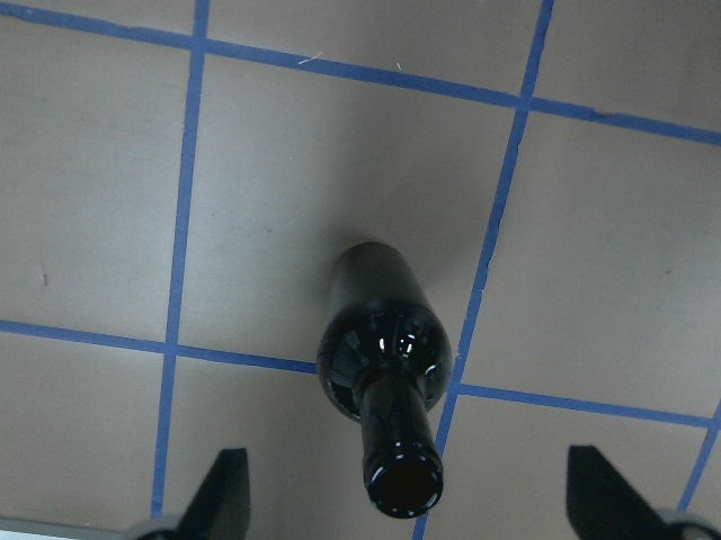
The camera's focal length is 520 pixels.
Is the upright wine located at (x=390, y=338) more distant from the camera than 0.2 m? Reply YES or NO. YES.
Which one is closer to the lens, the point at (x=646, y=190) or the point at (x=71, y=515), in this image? The point at (x=646, y=190).
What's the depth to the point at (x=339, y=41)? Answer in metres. About 0.374 m.
